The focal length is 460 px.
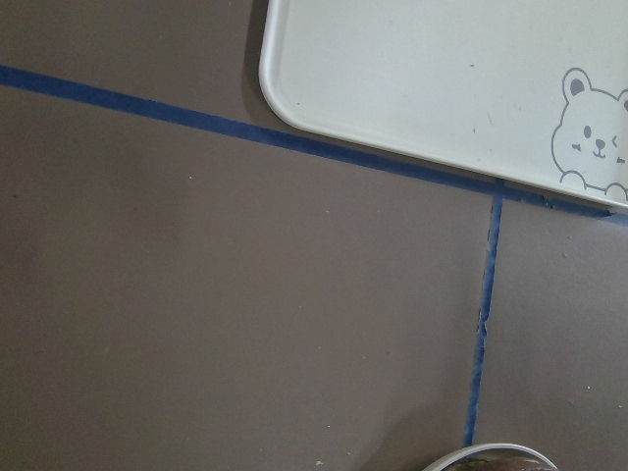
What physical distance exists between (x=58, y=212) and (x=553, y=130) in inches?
14.38

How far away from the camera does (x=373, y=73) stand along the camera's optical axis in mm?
310

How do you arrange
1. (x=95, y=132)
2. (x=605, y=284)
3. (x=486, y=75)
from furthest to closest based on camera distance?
(x=605, y=284), (x=486, y=75), (x=95, y=132)

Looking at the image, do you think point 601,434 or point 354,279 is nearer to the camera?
point 354,279

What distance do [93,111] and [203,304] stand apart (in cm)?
12.3

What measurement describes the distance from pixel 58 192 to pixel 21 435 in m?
0.128

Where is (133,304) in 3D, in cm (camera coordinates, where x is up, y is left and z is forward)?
(-3.7, 10.1, 25.6)

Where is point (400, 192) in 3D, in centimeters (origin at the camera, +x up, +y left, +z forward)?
(3.2, -6.1, 32.1)

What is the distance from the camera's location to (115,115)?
0.825ft

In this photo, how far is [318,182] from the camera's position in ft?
0.975

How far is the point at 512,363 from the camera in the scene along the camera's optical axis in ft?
1.190

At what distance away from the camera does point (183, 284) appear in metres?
0.266

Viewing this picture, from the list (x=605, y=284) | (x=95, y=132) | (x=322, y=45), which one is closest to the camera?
(x=95, y=132)

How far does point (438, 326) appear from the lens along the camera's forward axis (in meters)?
0.335

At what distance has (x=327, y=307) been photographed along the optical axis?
301 mm

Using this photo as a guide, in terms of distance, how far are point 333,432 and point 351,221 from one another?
0.141 meters

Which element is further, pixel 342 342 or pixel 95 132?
pixel 342 342

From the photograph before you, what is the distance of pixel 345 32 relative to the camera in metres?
0.302

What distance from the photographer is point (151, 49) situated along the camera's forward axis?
258 millimetres

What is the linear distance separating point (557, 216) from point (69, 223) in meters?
0.361

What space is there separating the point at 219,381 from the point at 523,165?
27.9cm

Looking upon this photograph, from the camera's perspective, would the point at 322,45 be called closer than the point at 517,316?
Yes

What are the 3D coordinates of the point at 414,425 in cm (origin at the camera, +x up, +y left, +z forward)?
(-13.4, -7.2, 32.7)
